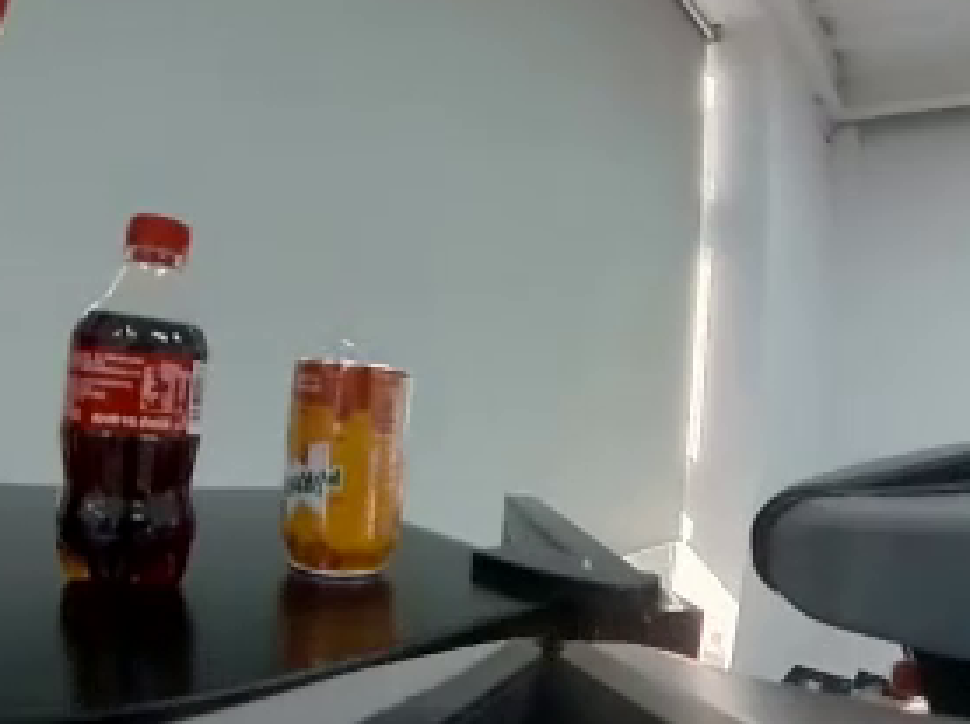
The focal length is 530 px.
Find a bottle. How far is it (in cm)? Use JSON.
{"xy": [131, 355], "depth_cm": 17.8}
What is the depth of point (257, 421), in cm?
65.6
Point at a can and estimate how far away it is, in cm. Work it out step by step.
Position in the image: (351, 410)
Opposite edges: (289, 465), (401, 472)
Size in pixels = √((401 − 289)² + (472 − 465)²) = 112 px
Actual size ≈ 5.7 cm
Depth = focal length × actual size ÷ size in pixels = 530 × 5.7 ÷ 112 = 27.0 cm
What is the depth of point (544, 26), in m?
1.052
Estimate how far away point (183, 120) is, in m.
0.553
